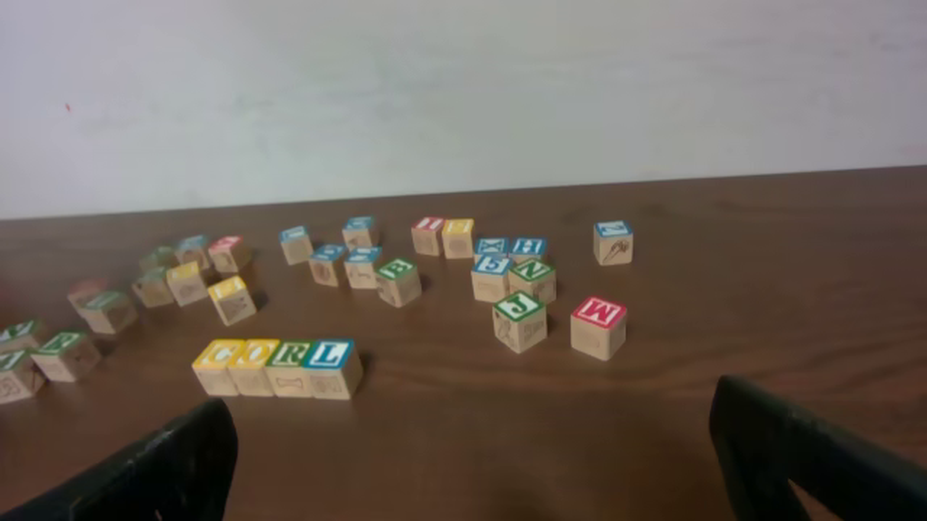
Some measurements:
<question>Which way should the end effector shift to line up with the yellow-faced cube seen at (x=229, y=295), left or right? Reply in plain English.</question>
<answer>To bring the tool in line with the yellow-faced cube seen at (x=229, y=295), nudge it left.</answer>
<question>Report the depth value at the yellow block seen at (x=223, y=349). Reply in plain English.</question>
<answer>The yellow block seen at (x=223, y=349) appears at a camera distance of 35.8 centimetres.</answer>
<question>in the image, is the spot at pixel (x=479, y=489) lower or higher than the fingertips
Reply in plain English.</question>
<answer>The spot at pixel (x=479, y=489) is lower in the image.</answer>
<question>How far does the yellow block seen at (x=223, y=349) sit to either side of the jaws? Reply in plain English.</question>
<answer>The off-center distance of the yellow block seen at (x=223, y=349) from the gripper centerline is 18.1 centimetres to the left.</answer>
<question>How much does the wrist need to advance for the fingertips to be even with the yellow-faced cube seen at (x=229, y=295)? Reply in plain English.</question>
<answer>The approach-axis offset between the TCP and the yellow-faced cube seen at (x=229, y=295) is 30.1 centimetres.</answer>
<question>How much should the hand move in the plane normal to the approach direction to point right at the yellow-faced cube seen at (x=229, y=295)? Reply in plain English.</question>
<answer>The sideways and vertical offset from the gripper's axis to the yellow-faced cube seen at (x=229, y=295) is 21.1 centimetres to the left and 13.7 centimetres down.</answer>
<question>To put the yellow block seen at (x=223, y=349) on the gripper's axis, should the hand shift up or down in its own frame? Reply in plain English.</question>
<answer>In gripper coordinates, the vertical direction toward the yellow block seen at (x=223, y=349) is down.</answer>
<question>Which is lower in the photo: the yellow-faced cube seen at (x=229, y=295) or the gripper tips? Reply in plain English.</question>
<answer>In the photo, the gripper tips appear lower than the yellow-faced cube seen at (x=229, y=295).</answer>
